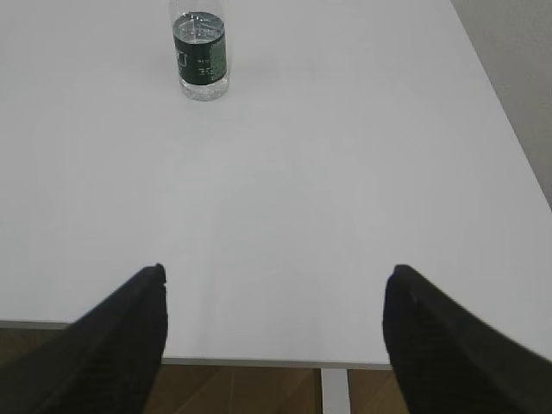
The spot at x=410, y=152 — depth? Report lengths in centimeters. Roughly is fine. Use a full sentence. The spot at x=410, y=152 appears at a camera distance of 48 centimeters.
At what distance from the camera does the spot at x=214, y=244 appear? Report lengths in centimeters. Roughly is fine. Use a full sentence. The camera sees the spot at x=214, y=244 at a depth of 39 centimeters.
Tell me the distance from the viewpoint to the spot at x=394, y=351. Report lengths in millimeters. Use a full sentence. From the lens, the spot at x=394, y=351 is about 111 millimeters away.
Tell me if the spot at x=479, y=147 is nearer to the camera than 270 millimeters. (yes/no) No
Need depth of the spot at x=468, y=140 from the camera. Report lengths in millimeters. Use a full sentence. The estimated depth of the spot at x=468, y=140 from the camera is 503 millimeters.
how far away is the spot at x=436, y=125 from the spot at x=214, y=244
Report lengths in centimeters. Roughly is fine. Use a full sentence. The distance of the spot at x=214, y=244 from the spot at x=436, y=125 is about 31 centimeters.
